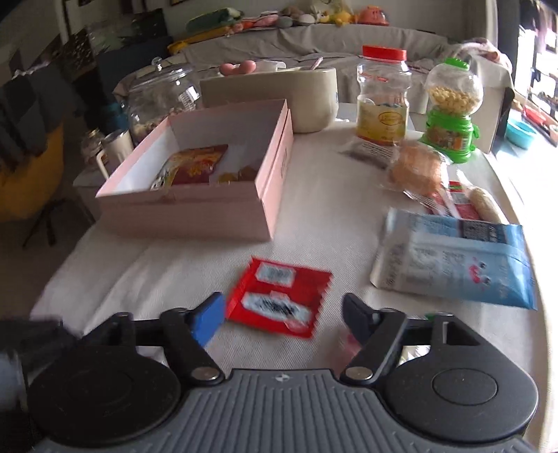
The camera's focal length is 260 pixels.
1. Tell me the depth offset from point (164,373) to point (117,183).
a. 0.103 metres
b. 0.050 metres
c. 0.444 metres
d. 0.214 metres
d
2. Tell me the depth offset from point (217,236) to point (316,54).
a. 1.293 metres
b. 0.778 metres
a
3. Tell me the depth offset from point (139,267) to point (366,127).
a. 0.164 metres
b. 0.107 metres
b
